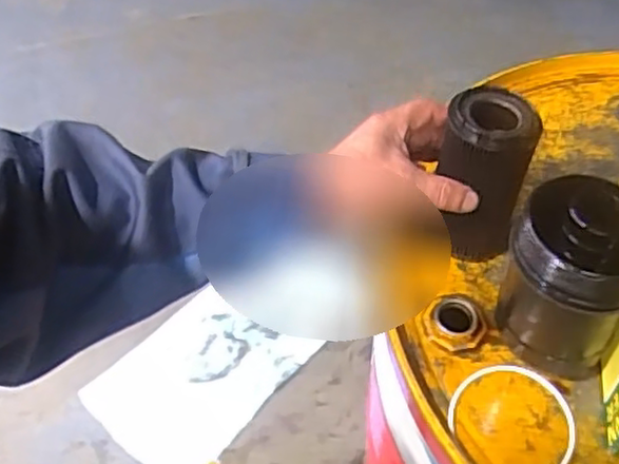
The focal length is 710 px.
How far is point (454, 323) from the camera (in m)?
0.538
